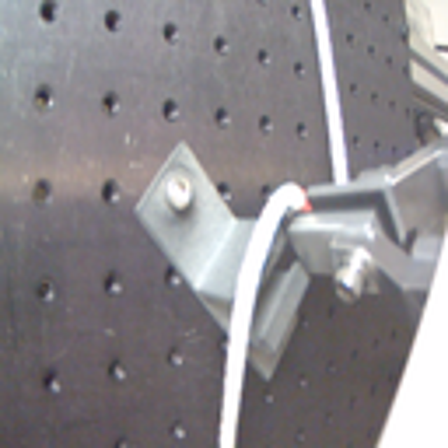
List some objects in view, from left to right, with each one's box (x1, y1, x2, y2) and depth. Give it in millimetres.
gray metal bracket: [136, 144, 308, 378], 141 mm
silver metal bolt: [164, 175, 192, 214], 138 mm
white cable: [312, 0, 350, 186], 191 mm

